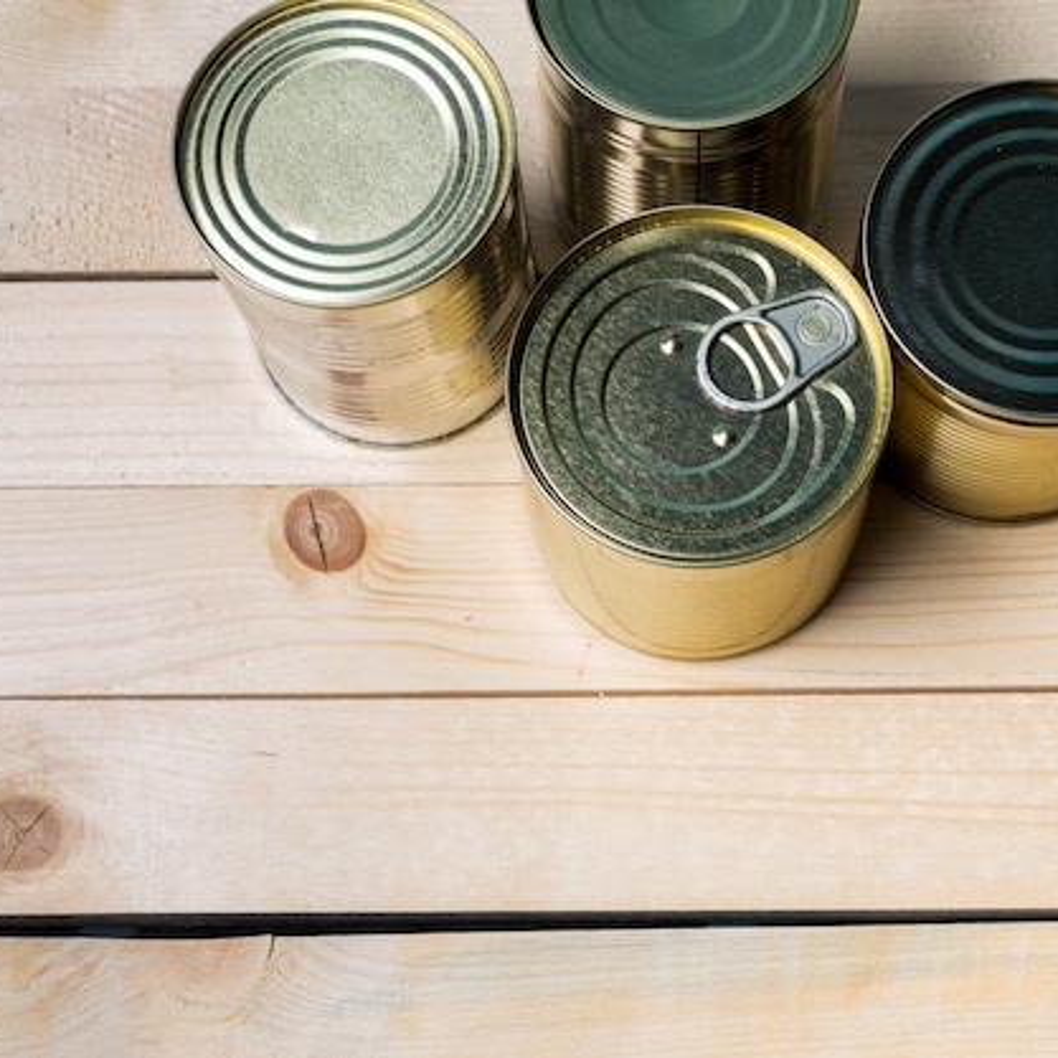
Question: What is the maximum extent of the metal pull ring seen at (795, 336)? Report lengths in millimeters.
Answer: About 34 mm.

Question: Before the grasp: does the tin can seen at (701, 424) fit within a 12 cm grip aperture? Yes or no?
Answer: yes

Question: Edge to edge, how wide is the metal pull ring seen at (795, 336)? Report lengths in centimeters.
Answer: My estimate is 1.8 cm.

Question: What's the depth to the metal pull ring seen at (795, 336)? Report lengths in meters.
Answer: Around 0.544 m.

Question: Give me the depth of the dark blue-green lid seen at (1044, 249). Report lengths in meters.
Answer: Its depth is about 0.567 m.

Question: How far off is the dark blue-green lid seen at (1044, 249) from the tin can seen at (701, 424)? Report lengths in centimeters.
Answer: Roughly 8.4 cm in a straight line.

